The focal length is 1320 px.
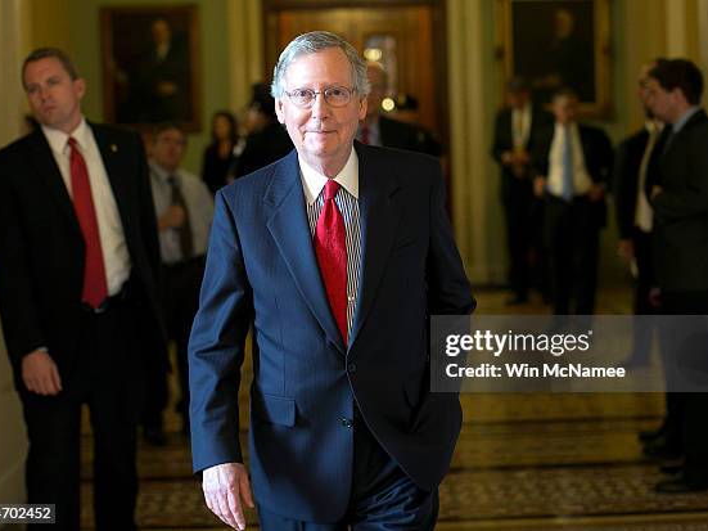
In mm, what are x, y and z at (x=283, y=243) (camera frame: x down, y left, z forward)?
(-45, 145, 2702)

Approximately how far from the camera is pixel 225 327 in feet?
9.02

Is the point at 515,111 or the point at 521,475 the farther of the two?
the point at 515,111

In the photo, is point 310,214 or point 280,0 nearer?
point 310,214

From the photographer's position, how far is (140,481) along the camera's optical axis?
5.99 metres

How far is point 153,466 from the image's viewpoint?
6286 mm

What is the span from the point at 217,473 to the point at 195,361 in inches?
9.5

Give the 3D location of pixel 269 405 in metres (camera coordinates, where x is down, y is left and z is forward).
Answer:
(0.30, 0.18, 2.78)

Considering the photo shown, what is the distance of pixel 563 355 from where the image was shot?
4.54m

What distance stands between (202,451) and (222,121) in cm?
798

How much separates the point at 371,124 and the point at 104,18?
7.87m

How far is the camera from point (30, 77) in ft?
14.0

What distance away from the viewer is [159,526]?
523 centimetres

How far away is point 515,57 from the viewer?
1276 centimetres

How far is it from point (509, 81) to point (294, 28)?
235cm

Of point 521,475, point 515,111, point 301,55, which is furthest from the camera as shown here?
point 515,111

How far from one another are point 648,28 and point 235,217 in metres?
10.0

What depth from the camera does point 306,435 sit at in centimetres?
276

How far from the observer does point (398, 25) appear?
43.5 ft

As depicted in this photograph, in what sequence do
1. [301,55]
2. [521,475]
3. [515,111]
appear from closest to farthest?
[301,55] → [521,475] → [515,111]

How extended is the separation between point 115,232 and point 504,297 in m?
7.95

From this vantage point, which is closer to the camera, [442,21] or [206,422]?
[206,422]

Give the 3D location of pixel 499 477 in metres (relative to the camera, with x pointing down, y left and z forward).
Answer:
(0.94, -0.64, 5.81)
